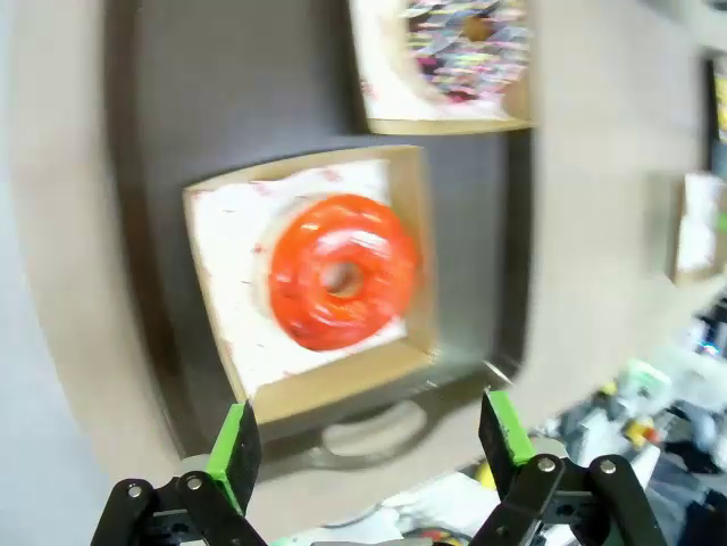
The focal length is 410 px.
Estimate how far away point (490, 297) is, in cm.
33.4
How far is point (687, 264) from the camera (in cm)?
41.9
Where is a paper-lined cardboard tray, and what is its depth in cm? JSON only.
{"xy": [311, 380], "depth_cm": 26.2}
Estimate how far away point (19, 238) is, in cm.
18.4
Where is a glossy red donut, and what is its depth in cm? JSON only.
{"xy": [352, 232], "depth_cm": 22.4}
